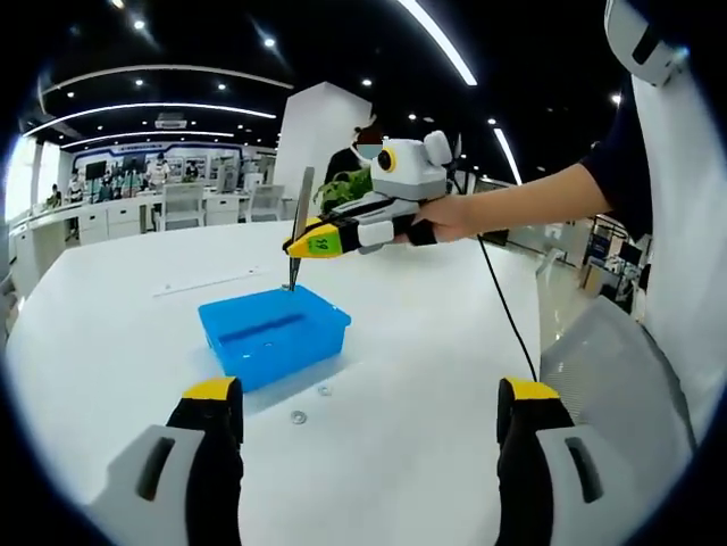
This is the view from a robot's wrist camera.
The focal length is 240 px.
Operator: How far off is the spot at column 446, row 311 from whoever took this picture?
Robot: Around 47.9 centimeters.
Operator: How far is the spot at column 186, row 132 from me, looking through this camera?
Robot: Around 378.8 centimeters.
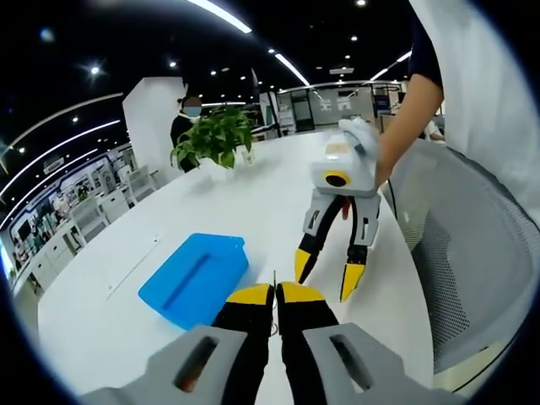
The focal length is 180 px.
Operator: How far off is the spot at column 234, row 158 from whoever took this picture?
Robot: Around 69.5 centimeters.
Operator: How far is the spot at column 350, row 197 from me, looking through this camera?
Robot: Around 20.9 centimeters.
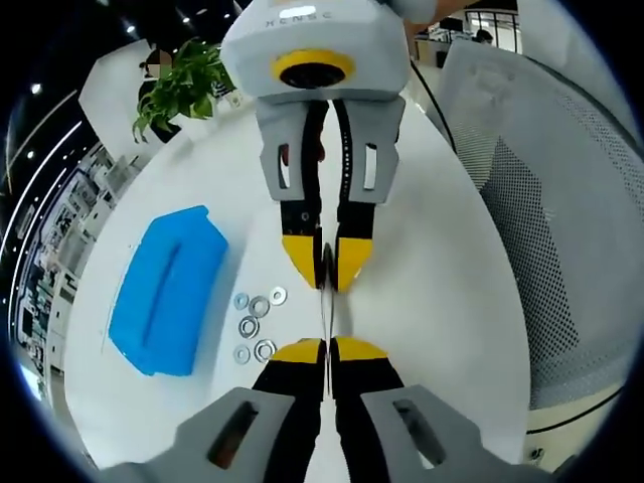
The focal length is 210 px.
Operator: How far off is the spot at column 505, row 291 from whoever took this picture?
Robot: Around 11.5 centimeters.
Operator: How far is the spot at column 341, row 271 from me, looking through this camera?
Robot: Around 13.9 centimeters.
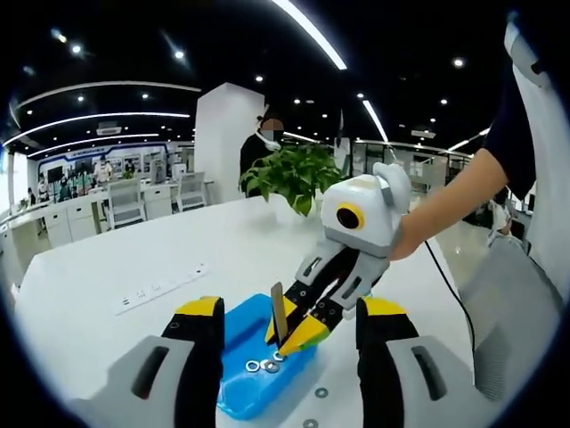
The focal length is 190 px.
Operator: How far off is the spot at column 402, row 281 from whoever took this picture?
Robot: Around 36.5 centimeters.
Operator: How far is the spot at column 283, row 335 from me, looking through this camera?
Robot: Around 13.6 centimeters.
